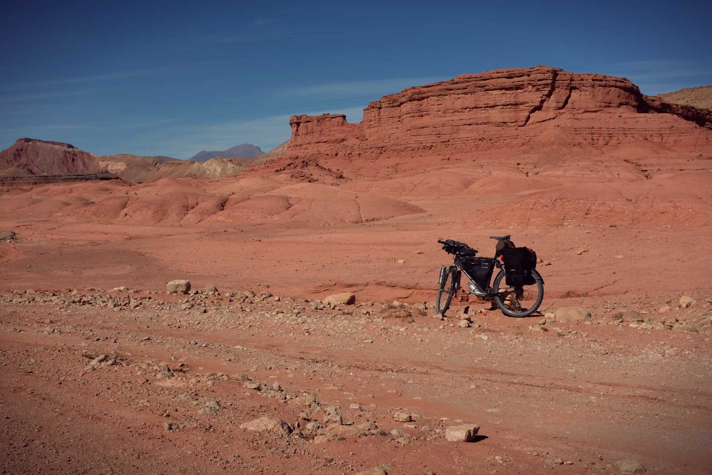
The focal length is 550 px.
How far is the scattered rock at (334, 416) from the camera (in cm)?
479.3
